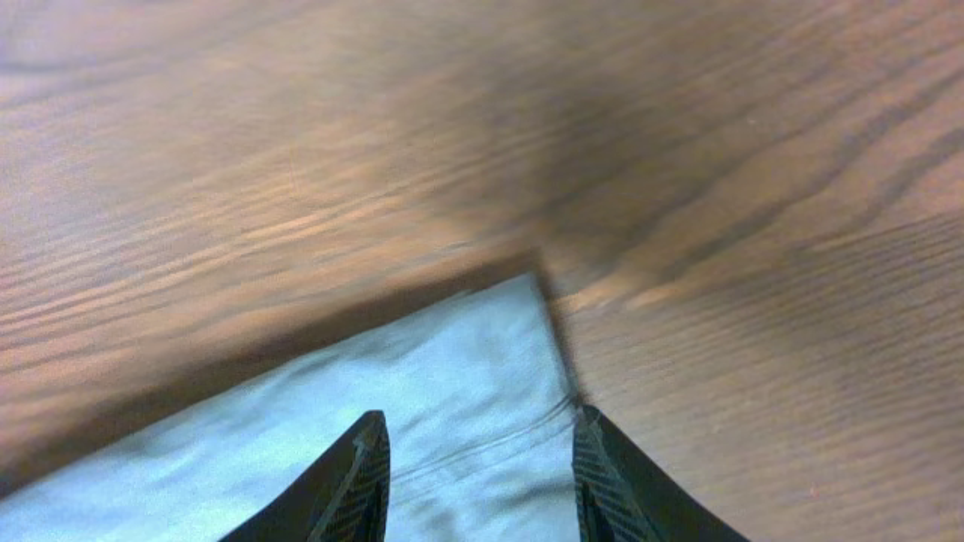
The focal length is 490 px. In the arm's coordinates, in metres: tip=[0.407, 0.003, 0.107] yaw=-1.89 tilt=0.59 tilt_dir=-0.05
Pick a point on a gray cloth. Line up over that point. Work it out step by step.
Gray cloth: pixel (460, 371)
Going straight down, the gripper lands at: (526, 388)
Error right in the picture ≈ -0.028 m
Error up in the picture ≈ 0.008 m
Picture right, in the arm's axes = (cos(yaw), sin(yaw)) = (cos(-1.89), sin(-1.89)) = (-0.314, -0.949)
Picture up, in the arm's axes = (-sin(yaw), cos(yaw)) = (0.949, -0.314)
Move = error right * picture right + error up * picture up = -0.028 * (-0.314, -0.949) + 0.008 * (0.949, -0.314) = (0.016, 0.024) m
Goal = tip + move = (0.407, 0.003) + (0.016, 0.024) = (0.423, 0.027) m
Distance to move = sqrt(0.016^2 + 0.024^2) = 0.029 m
Already lined up (within 0.02 m)? 0.029 >= 0.02, so no
